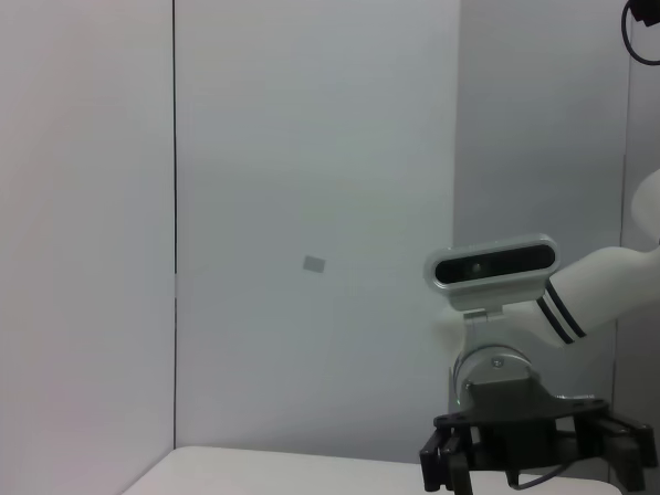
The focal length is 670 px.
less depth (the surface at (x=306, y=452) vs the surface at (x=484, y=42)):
The surface at (x=306, y=452)
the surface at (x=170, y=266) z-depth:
0.959 m
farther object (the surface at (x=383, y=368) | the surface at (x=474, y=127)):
The surface at (x=474, y=127)
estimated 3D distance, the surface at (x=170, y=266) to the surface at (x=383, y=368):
0.338 m
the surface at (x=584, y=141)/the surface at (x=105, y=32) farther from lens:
The surface at (x=584, y=141)
